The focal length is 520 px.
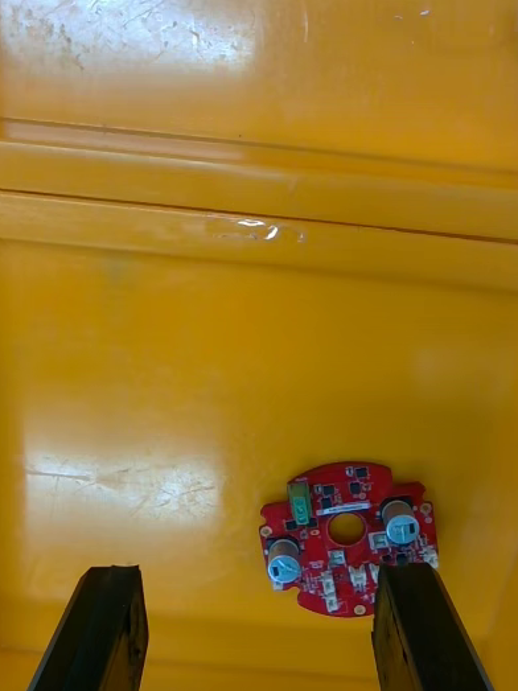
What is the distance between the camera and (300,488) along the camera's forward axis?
26.5 cm

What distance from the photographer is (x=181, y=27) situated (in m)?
0.199

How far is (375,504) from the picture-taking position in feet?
0.882

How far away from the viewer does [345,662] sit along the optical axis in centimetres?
31.9

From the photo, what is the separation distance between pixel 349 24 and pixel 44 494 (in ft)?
0.880

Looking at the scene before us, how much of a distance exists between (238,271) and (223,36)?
0.094 metres

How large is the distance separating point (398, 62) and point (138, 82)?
10.4cm

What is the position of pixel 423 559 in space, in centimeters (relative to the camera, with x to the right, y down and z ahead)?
(8.6, 11.2, 27.2)

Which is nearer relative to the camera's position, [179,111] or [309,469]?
[179,111]

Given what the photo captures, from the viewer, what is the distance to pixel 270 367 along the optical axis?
0.817 ft

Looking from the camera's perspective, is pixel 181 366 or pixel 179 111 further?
pixel 181 366

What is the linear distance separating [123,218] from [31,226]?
0.030m

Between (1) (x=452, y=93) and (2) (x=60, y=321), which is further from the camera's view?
(2) (x=60, y=321)

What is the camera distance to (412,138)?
8.26 inches

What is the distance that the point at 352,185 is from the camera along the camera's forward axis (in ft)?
0.515

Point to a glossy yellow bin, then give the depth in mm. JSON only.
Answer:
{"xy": [225, 361], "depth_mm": 249}

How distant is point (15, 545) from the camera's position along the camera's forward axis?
29.6 centimetres

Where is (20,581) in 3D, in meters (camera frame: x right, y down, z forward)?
(-0.140, 0.139, 0.306)
